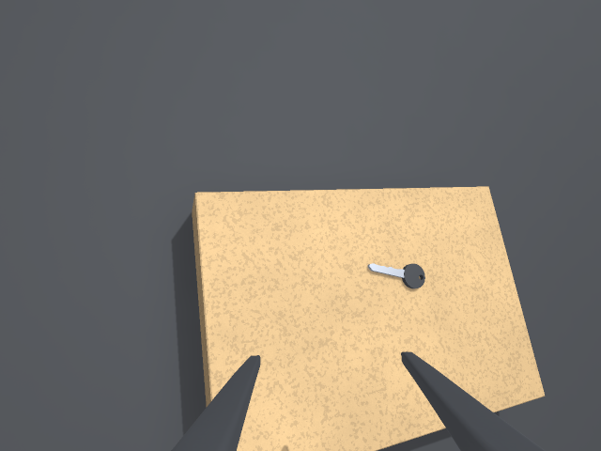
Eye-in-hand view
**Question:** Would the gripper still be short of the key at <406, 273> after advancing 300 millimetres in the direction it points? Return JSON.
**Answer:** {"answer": false}

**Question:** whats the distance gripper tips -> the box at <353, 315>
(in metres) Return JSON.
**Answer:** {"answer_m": 0.099}

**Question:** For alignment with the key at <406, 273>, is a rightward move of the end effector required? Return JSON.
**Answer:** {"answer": true}

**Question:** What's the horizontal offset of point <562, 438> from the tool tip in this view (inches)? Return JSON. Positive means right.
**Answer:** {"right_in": 9.0}

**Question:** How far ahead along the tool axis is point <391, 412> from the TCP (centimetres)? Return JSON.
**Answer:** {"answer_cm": 8.7}

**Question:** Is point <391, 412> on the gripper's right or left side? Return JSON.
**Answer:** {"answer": "right"}

